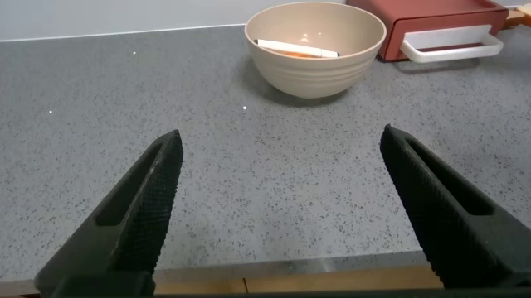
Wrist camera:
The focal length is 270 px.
Seen from the camera, the handle @ column 463, row 36 lies at a depth of 46.0 cm.
The true length of the handle @ column 463, row 36, not its pixel size, is 15.8 cm.
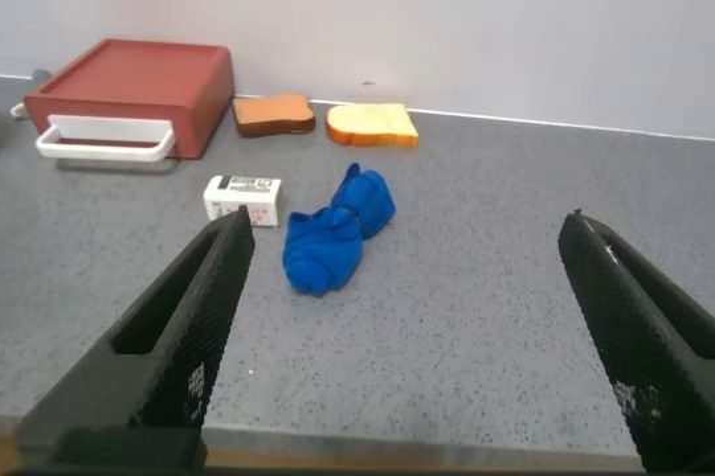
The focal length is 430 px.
Seen from the camera, the handle @ column 86, row 127 lies at a depth of 53.3 cm.
